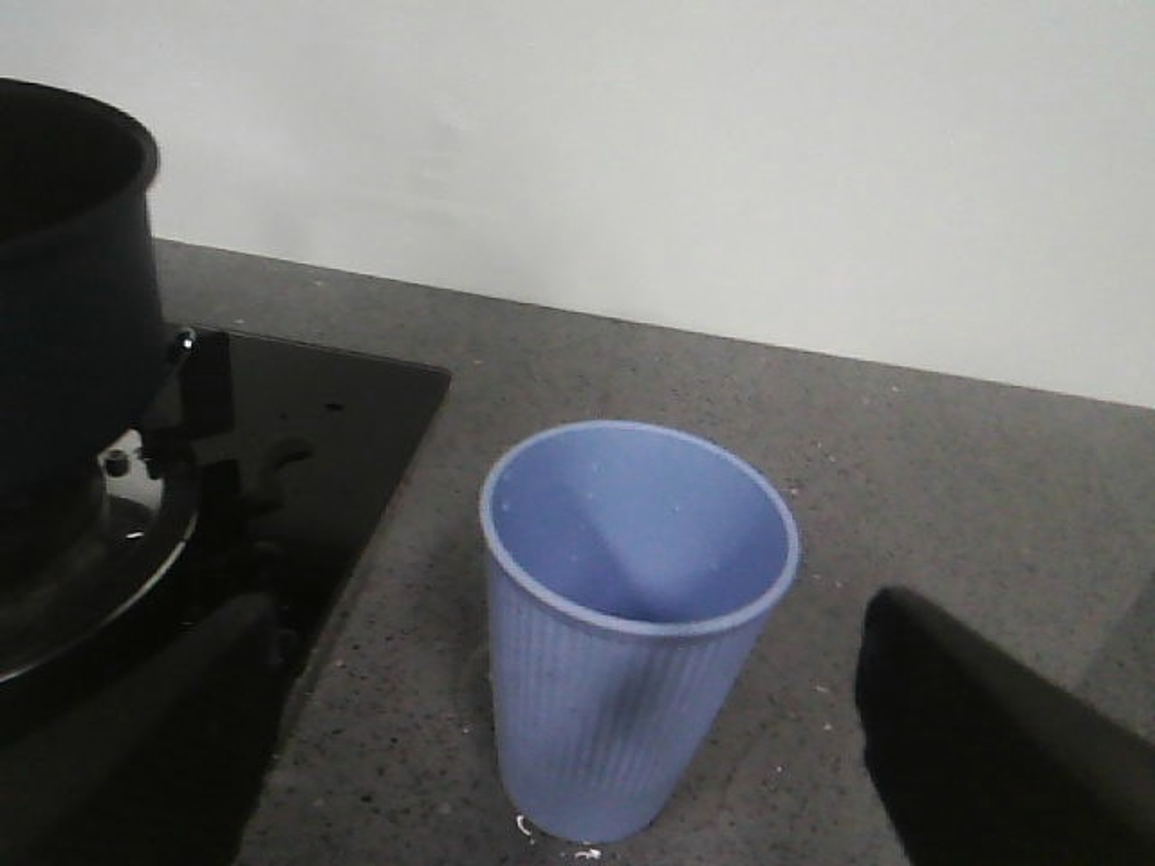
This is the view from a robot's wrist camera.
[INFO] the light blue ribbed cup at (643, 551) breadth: 7.2cm.
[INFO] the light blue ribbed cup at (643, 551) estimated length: 11.6cm.
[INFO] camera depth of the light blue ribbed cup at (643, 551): 27.4cm.
